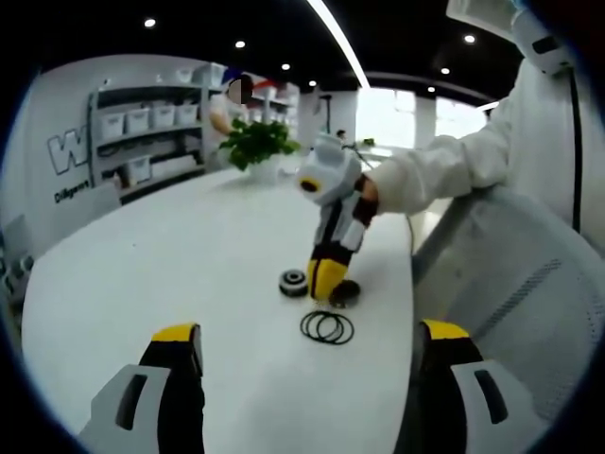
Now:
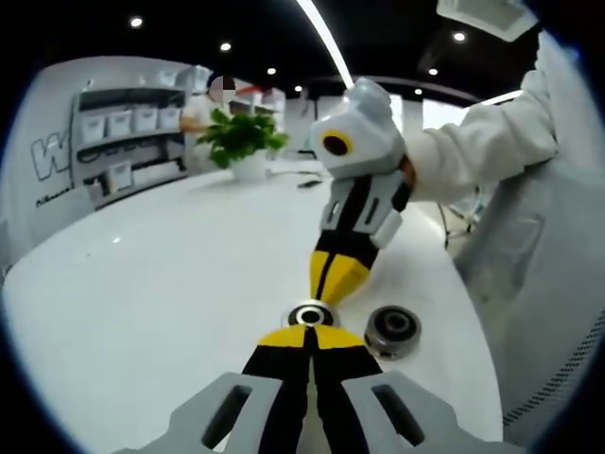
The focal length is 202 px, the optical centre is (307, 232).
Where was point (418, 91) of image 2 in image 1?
[431, 89]
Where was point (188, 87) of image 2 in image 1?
[204, 84]
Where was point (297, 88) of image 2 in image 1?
[311, 83]
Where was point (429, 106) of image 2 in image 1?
[442, 103]
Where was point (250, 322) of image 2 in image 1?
[266, 284]
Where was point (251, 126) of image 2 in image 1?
[267, 134]
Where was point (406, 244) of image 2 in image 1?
[380, 245]
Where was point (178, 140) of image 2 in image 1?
[195, 134]
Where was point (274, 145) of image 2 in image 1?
[287, 150]
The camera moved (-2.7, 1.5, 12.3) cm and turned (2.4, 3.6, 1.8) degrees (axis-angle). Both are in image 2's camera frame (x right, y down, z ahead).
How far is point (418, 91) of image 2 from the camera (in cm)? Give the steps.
Match in image 1: (431, 89)
Lens distortion: too large to triangulate
Depth by eye ≈ 352.0 cm
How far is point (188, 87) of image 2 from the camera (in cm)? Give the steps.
Match in image 1: (204, 84)
Lens distortion: too large to triangulate
Depth by eye ≈ 163.6 cm
